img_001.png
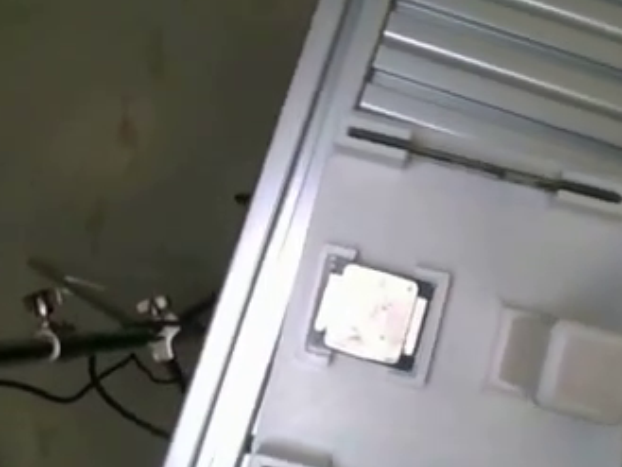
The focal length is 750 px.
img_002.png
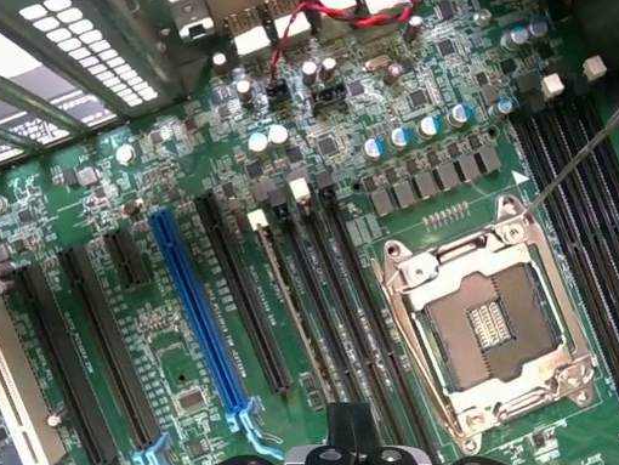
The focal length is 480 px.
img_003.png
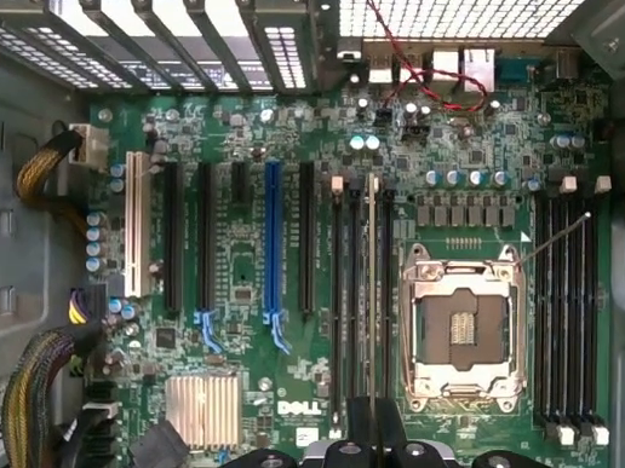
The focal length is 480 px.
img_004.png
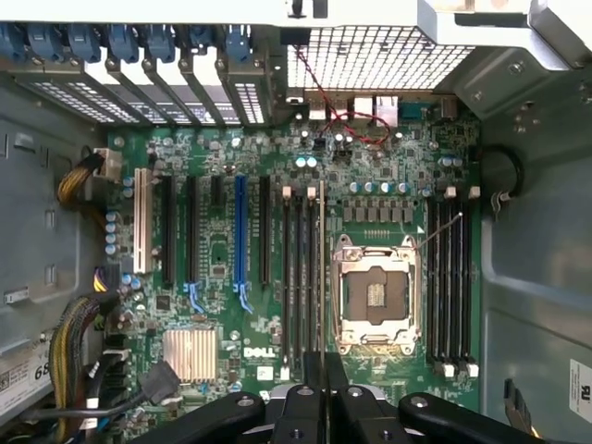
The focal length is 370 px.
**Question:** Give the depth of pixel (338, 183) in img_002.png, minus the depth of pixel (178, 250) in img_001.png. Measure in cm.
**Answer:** -107.4 cm

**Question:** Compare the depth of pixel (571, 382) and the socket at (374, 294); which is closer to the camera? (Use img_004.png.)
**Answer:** pixel (571, 382)

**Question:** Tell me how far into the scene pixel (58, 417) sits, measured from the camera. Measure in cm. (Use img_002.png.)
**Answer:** 19.6 cm

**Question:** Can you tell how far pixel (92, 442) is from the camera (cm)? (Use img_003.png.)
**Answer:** 29.1 cm

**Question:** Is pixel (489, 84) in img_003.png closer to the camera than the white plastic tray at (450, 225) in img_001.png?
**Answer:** yes

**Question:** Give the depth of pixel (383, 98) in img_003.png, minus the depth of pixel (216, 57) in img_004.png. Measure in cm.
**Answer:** 9.0 cm

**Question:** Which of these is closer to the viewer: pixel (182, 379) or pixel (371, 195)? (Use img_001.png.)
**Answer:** pixel (371, 195)

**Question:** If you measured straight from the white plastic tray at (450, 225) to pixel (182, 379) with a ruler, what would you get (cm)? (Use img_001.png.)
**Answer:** 60.3 cm

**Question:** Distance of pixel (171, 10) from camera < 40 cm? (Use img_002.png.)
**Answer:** yes

